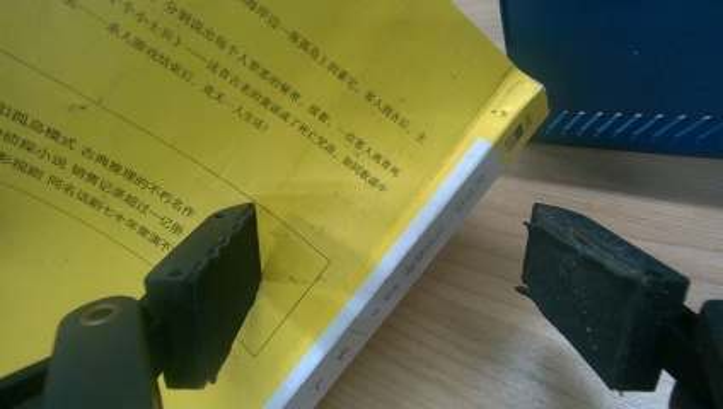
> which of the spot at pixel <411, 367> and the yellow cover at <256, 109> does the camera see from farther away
the spot at pixel <411, 367>
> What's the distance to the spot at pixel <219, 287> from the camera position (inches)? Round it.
about 3 in
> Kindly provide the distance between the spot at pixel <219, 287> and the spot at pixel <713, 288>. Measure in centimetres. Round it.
about 14 cm
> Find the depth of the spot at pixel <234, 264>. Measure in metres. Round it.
about 0.08 m
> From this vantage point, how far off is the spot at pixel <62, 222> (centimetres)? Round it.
about 10 cm
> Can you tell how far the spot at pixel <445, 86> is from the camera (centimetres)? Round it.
about 11 cm
